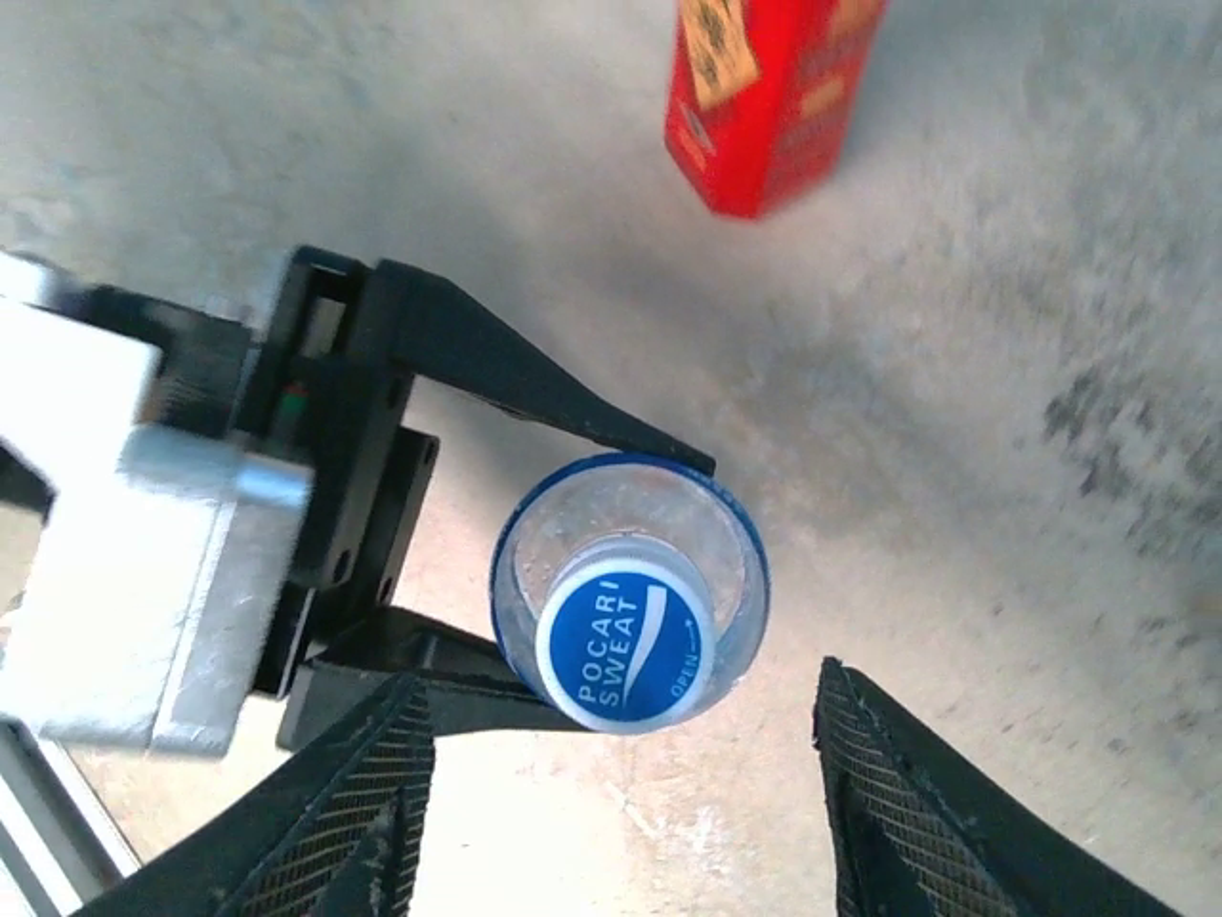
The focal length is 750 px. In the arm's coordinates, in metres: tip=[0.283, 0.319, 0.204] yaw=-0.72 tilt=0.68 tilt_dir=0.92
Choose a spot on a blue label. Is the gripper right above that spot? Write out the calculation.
Blue label: pixel (625, 635)
Where the gripper would land: (633, 685)
Gap right in the picture ≈ -0.002 m
Gap up in the picture ≈ 0.008 m
Picture right, in the arm's axes = (cos(yaw), sin(yaw)) = (cos(-0.72), sin(-0.72)) = (0.752, -0.659)
Picture up, in the arm's axes = (-sin(yaw), cos(yaw)) = (0.659, 0.752)
Move = gap right × picture right + gap up × picture up = -0.002 × (0.752, -0.659) + 0.008 × (0.659, 0.752) = (0.004, 0.007) m
New position = tip + move = (0.283, 0.319) + (0.004, 0.007) = (0.287, 0.326) m
Length of the move = √(0.004² + 0.007²) = 0.008 m
Lined up (within 0.02 m)? 0.008 < 0.02, so yes
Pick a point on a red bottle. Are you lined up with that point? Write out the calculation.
Red bottle: pixel (766, 81)
Where the gripper would land: (633, 685)
Gap right in the picture ≈ 0.038 m
Gap up in the picture ≈ 0.166 m
Picture right, in the arm's axes = (cos(yaw), sin(yaw)) = (cos(-0.72), sin(-0.72)) = (0.752, -0.659)
Picture up, in the arm's axes = (-sin(yaw), cos(yaw)) = (0.659, 0.752)
Move = gap right × picture right + gap up × picture up = 0.038 × (0.752, -0.659) + 0.166 × (0.659, 0.752) = (0.138, 0.100) m
New position = tip + move = (0.283, 0.319) + (0.138, 0.100) = (0.421, 0.419) m
Length of the move = √(0.138² + 0.100²) = 0.170 m
Lined up (within 0.02 m)? 0.170 ≥ 0.02, so no
